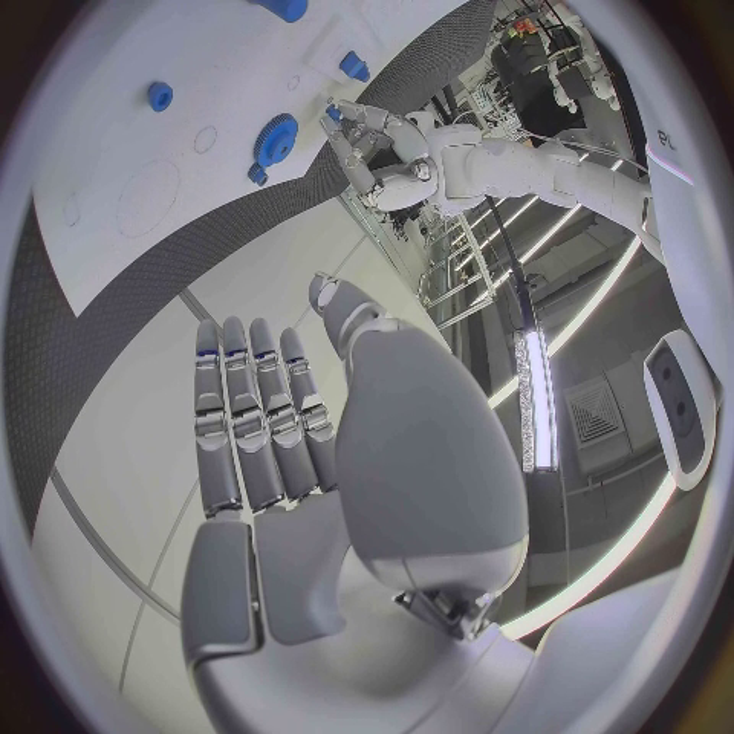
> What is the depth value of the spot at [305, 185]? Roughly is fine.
Measured from the camera, the spot at [305, 185] is 377 millimetres away.
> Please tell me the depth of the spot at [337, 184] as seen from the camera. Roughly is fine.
In this image, the depth of the spot at [337, 184] is roughly 553 millimetres.
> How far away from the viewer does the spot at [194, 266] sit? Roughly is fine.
Measured from the camera, the spot at [194, 266] is 239 millimetres away.
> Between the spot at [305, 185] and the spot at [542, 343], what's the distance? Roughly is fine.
The distance of the spot at [305, 185] from the spot at [542, 343] is about 748 millimetres.
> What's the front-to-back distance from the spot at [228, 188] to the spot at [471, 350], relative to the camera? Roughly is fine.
Taking the spot at [228, 188] as the reference, the spot at [471, 350] is farther away by 2029 millimetres.
